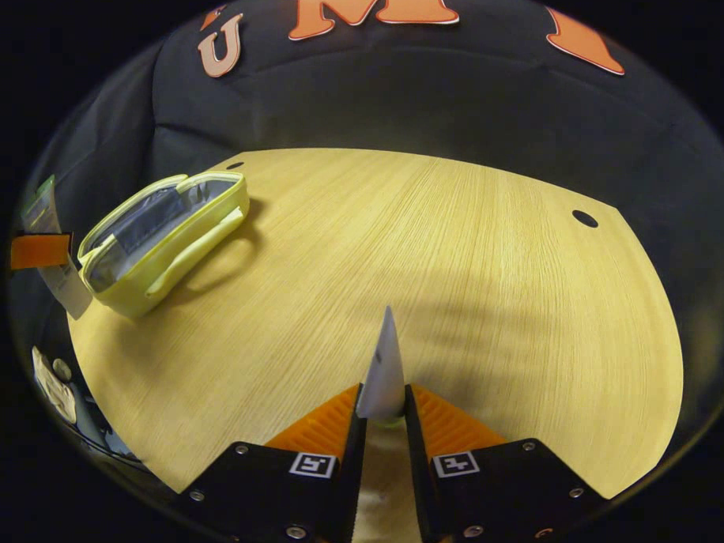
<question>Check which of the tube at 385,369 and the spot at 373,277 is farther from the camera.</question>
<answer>The spot at 373,277 lies farther out.</answer>
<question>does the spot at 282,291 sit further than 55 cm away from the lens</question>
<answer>no</answer>
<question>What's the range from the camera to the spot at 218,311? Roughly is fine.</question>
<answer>Estimated at 24 cm.</answer>
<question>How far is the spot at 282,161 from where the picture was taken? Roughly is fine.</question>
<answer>58 cm from the camera.</answer>
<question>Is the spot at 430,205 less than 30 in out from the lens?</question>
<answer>yes</answer>
